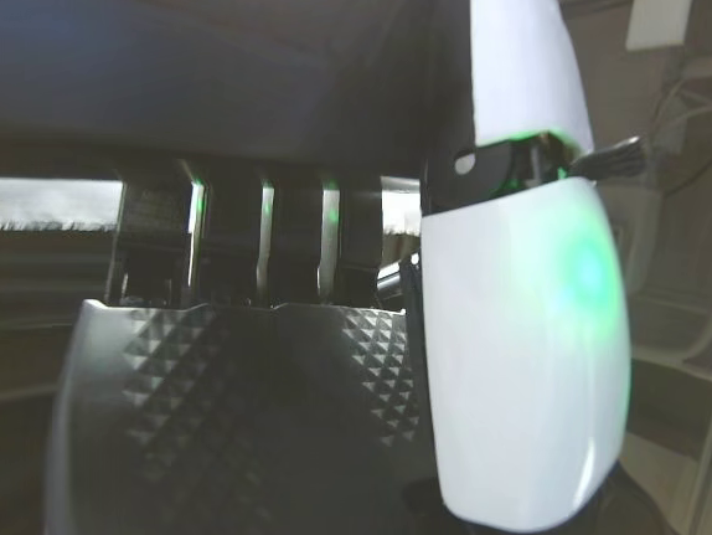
How much distance separates the camera from the spot at 582,36, in m?

1.83

How much distance separates the camera from the spot at 655,4, in m?

1.52

How much distance separates the camera from the spot at 687,389, in m?

1.89

How much distance separates the camera from the spot at 707,197, in m?

1.71

How much distance separates the camera from the spot at 691,390, in m?

1.88

How much distance separates the camera from the spot at 700,3, in m?

1.54

Could you estimate how far the spot at 658,6 is from the camera, in m?

1.51

Work out how far the spot at 658,6 is from the spot at 687,389. Give it in m.

1.73

